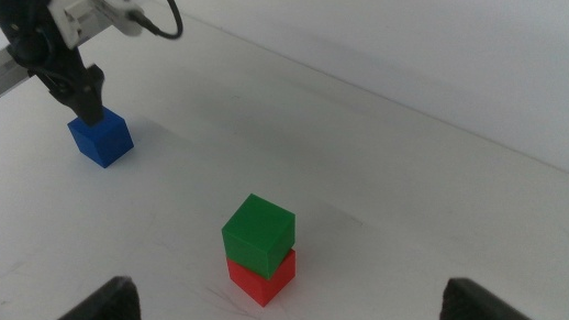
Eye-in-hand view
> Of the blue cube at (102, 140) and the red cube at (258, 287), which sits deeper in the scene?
The blue cube
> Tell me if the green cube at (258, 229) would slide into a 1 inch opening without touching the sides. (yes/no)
No
